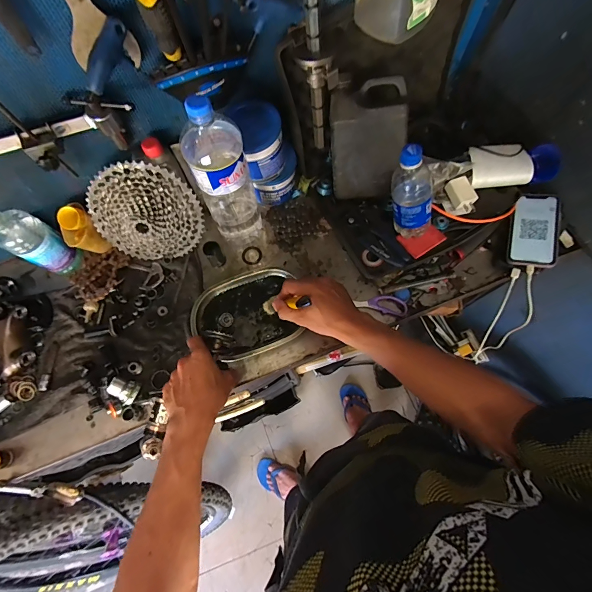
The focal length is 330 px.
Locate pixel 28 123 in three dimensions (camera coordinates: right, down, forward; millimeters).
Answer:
(-381, -246, 476)

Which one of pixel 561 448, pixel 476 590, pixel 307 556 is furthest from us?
pixel 307 556

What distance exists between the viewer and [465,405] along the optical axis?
1.357 ft

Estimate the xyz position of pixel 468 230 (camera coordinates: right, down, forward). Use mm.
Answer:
(326, -124, 630)

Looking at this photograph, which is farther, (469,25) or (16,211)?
(469,25)

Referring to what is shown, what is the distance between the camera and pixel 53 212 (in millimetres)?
613

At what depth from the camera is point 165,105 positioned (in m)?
0.534

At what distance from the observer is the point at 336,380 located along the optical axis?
144.4 cm

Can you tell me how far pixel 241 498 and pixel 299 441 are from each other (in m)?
0.302

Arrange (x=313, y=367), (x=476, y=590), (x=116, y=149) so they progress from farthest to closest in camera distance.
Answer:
(x=313, y=367) → (x=116, y=149) → (x=476, y=590)

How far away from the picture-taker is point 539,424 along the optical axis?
35.3cm

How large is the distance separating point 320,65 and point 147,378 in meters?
0.581

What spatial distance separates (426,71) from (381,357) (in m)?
0.565

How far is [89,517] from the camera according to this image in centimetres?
74.7

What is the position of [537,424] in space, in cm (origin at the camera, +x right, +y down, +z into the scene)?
(25.6, 13.6, 35.5)

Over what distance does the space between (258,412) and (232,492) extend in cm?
37.7

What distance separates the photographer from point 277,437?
1357 millimetres

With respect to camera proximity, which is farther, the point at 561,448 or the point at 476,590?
the point at 561,448

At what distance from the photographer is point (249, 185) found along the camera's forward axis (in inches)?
24.98

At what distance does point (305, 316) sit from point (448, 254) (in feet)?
1.120

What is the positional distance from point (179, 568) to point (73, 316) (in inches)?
19.86

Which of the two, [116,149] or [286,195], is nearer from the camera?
[116,149]

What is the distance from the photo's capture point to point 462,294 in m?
0.641
